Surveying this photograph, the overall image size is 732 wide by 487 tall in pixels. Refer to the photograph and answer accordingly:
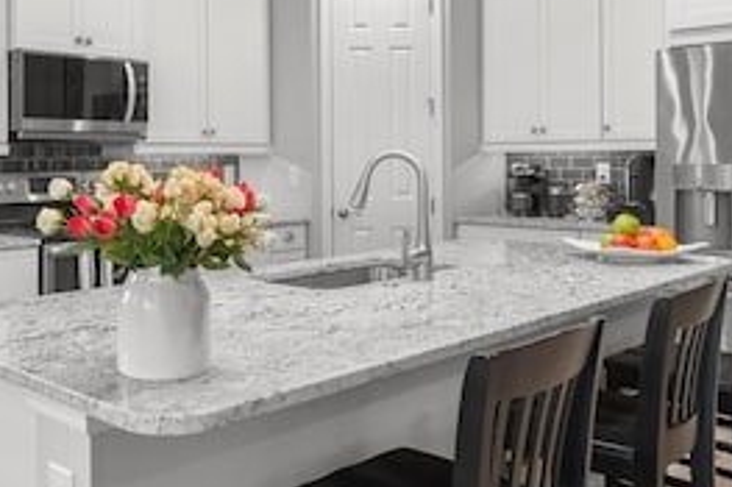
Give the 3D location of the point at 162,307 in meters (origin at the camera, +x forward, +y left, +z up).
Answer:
(1.61, 0.37, -0.11)

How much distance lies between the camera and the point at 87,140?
15.5ft

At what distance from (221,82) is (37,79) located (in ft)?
4.61

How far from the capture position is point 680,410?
2433mm

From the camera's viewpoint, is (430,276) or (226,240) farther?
(430,276)

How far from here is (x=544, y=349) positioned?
169 centimetres

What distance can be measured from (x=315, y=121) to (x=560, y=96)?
4.81ft

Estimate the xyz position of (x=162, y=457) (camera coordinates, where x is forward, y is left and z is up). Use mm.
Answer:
(1727, 392, -405)

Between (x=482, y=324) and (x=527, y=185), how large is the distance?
3734 millimetres

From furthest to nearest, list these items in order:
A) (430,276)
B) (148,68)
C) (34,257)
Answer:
(148,68) → (34,257) → (430,276)

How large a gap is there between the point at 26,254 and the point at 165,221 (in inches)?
107

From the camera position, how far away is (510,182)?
588 cm

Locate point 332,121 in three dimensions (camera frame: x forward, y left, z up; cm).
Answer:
(550, 22, 76)

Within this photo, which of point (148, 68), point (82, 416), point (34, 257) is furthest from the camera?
point (148, 68)

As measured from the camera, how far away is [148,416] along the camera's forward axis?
1.41 m

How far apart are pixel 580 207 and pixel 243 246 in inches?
167

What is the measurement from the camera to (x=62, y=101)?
429 centimetres

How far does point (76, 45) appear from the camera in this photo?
437 centimetres

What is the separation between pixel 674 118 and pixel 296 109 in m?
2.18

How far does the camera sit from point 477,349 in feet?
6.96

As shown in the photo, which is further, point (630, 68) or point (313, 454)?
point (630, 68)

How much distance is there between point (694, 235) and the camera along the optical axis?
14.9 ft

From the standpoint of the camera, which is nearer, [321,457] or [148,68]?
[321,457]
